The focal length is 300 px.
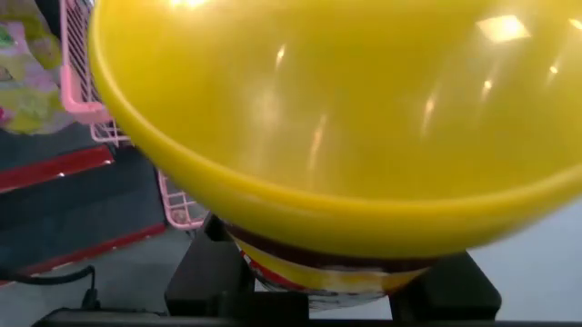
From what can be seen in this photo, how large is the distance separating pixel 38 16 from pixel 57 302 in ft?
2.630

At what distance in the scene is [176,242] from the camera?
1.006 meters

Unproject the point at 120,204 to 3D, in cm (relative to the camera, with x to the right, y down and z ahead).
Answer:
(-52.8, 11.6, 92.4)

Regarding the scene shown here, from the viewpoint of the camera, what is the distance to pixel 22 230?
0.859 meters

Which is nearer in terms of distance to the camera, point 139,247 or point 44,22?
point 44,22

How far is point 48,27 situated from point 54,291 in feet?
2.515

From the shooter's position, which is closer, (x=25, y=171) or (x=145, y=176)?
(x=25, y=171)

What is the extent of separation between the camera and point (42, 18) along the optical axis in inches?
20.40

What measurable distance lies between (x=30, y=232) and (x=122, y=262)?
26.1 centimetres

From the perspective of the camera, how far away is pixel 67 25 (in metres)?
0.432

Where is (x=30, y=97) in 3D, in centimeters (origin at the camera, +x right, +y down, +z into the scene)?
(-44.7, -12.1, 50.9)

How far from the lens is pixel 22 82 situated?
48.5 cm

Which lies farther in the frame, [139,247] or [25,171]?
[139,247]

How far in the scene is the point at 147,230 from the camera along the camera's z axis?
3.007 feet

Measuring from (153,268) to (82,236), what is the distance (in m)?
0.228

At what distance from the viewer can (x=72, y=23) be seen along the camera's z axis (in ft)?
1.462

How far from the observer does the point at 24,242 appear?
2.793ft

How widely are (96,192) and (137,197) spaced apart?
0.123m

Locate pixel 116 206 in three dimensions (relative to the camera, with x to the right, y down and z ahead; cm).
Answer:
(-53.7, 12.1, 91.9)

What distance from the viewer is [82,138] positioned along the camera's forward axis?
1.899 ft

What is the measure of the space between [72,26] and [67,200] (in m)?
0.655
